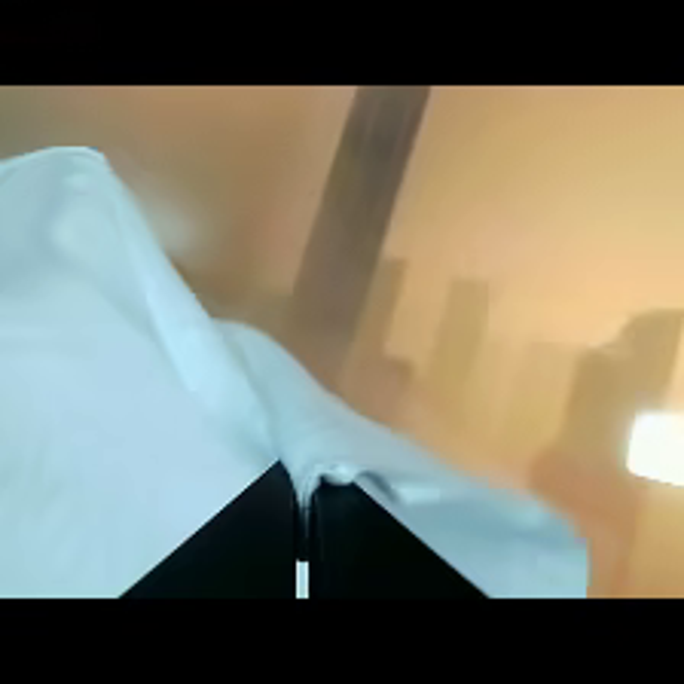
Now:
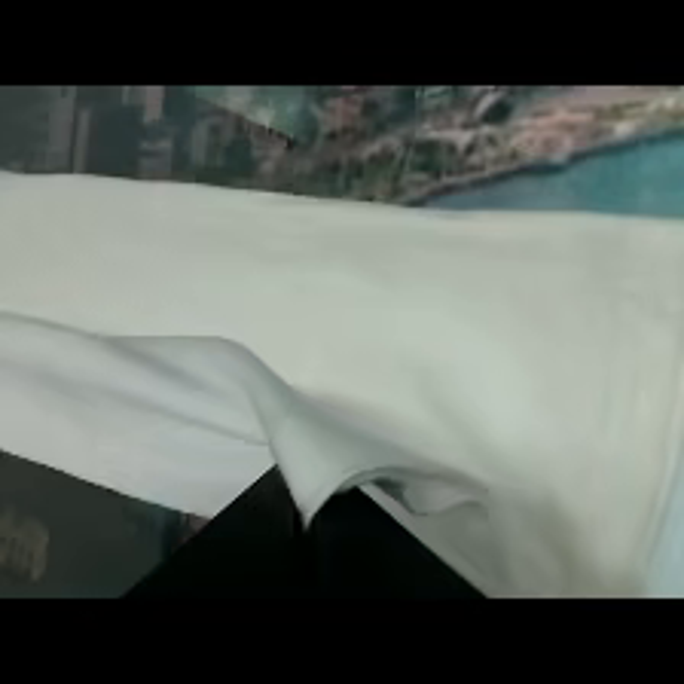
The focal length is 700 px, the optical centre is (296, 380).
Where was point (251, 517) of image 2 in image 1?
on the gripper
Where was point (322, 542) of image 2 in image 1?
on the gripper
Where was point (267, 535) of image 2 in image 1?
on the gripper
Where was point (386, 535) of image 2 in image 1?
on the gripper
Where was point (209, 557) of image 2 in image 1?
on the gripper
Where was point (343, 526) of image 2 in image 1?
on the gripper
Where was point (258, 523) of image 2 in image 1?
on the gripper
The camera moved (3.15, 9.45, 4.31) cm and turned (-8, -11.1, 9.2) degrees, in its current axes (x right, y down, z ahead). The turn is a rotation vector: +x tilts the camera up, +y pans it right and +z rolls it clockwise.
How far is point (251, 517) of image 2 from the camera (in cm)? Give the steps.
In image 1: it moves with the camera, so can't triangulate
Estimated depth ~ 14.9 cm
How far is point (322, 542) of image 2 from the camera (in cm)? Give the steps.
In image 1: it moves with the camera, so can't triangulate
Estimated depth ~ 14.3 cm
